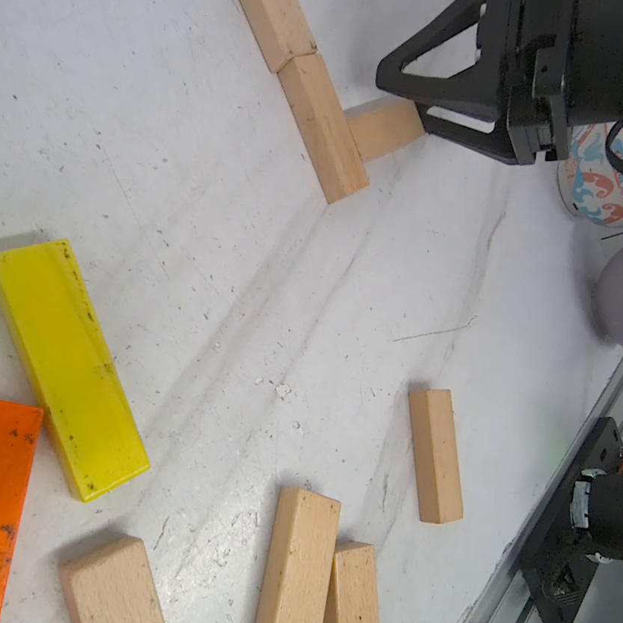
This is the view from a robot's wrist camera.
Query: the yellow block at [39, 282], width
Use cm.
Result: ~2.9 cm.
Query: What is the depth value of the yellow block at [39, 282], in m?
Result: ~0.182 m.
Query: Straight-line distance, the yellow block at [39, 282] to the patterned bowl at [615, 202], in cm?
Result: ~49.5 cm.
